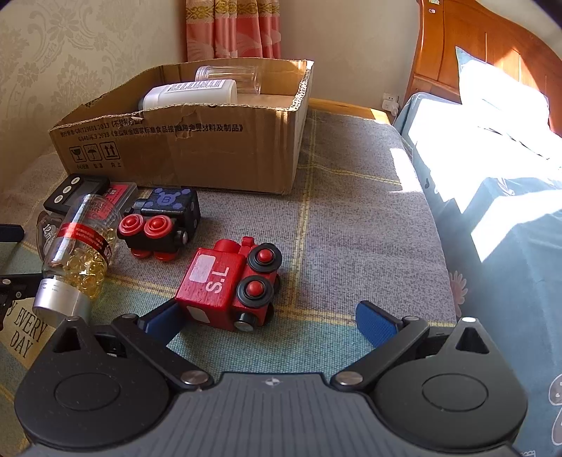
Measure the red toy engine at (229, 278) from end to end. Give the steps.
Physical size: about 5.0 cm
Edge pixels: (218, 328), (238, 244)
Size in the image = sqrt((238 - 218)^2 + (328 - 244)^2) = 86 px
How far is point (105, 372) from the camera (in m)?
0.05
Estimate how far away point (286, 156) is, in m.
0.18
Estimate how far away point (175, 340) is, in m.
0.14
